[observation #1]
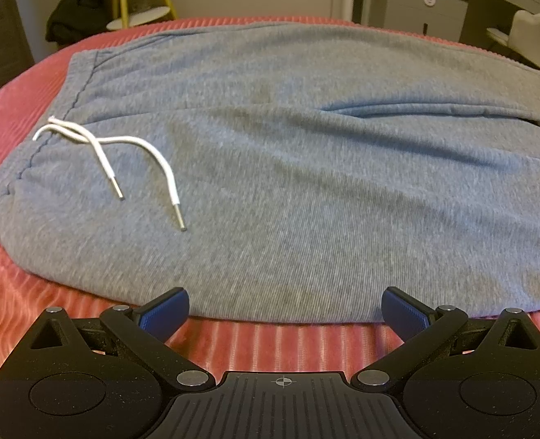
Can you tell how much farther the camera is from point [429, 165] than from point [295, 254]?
0.038 m

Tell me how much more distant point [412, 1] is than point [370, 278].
1.004 m

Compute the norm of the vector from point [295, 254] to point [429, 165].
0.134 m

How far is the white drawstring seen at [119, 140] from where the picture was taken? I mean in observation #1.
0.243 m

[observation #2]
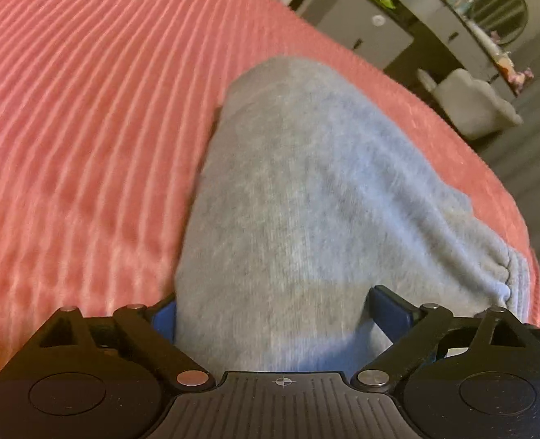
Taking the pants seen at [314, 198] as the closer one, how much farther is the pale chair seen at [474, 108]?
1.137 m

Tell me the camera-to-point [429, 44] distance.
1.325 m

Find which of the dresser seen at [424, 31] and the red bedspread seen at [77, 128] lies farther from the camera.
the dresser

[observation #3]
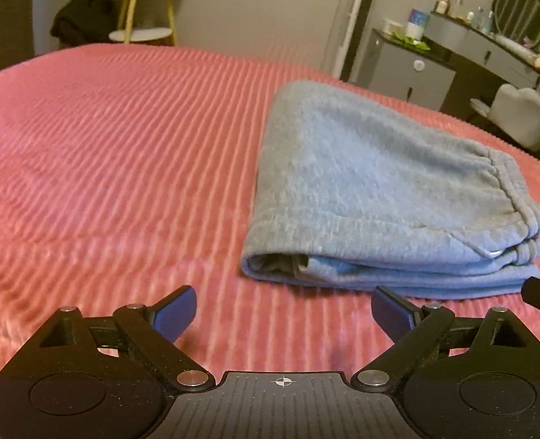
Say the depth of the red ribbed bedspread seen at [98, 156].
0.287 m

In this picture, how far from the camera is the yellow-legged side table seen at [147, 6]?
1.712 m

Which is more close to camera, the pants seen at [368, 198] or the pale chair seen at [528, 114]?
the pants

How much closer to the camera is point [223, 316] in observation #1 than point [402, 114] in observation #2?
0.268 m

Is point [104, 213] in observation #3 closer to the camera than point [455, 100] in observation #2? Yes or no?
yes

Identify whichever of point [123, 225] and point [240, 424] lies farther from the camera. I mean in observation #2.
point [123, 225]

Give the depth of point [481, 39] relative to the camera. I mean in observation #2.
1.242 m

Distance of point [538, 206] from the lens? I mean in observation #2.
1.163 m

